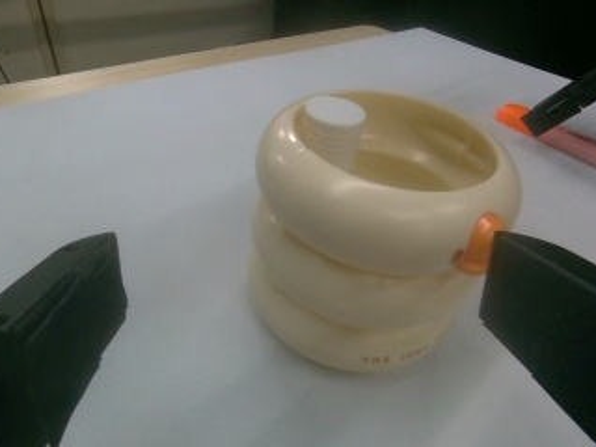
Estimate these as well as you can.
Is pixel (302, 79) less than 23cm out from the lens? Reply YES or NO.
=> NO
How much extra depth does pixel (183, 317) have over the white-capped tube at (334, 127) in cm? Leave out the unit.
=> 3.7
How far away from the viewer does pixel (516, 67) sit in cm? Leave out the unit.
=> 55.7
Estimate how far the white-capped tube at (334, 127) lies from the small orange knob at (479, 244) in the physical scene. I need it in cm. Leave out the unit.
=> 6.9
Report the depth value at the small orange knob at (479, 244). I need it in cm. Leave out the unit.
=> 13.3
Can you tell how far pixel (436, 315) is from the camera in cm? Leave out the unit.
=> 16.2
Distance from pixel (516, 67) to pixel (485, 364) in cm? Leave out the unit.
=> 48.7
